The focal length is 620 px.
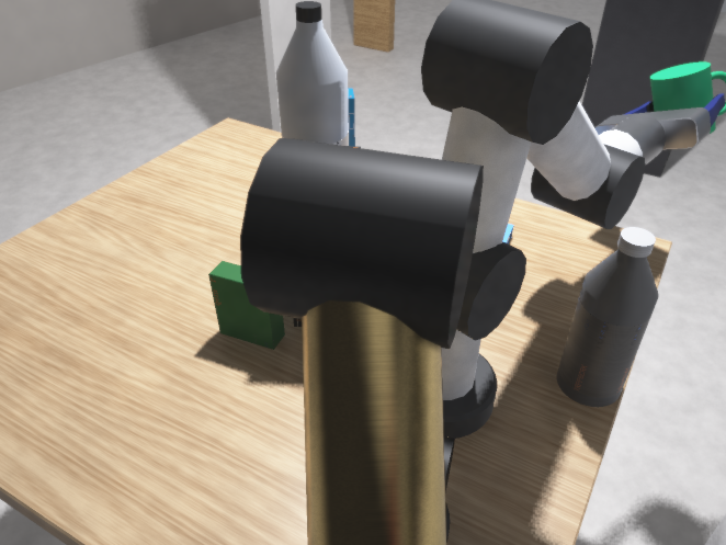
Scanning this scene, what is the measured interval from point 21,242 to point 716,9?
85.62 inches

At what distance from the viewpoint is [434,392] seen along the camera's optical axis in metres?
0.226

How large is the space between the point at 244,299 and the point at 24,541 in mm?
944

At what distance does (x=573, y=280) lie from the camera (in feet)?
2.678

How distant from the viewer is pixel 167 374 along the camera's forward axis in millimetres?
686

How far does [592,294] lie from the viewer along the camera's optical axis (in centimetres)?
58.0

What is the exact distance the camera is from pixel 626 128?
734mm

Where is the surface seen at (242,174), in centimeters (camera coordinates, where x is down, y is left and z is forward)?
(-16.2, 20.0, 103.6)

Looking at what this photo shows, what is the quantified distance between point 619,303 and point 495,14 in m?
0.284

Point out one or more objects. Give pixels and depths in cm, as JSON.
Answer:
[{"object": "bottle", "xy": [609, 322], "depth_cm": 57.8}, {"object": "box", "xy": [240, 311], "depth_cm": 69.7}]

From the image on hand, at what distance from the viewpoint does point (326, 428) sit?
0.220 metres

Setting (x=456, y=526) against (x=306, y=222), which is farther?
(x=456, y=526)

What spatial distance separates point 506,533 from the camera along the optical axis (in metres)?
0.537

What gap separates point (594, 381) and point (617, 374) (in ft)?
0.077

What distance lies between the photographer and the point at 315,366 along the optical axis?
8.83 inches

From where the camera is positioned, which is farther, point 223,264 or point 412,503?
point 223,264

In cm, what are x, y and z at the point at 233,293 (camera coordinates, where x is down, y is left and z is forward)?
(2.3, 14.3, 68.4)

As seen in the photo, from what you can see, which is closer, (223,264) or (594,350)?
(594,350)
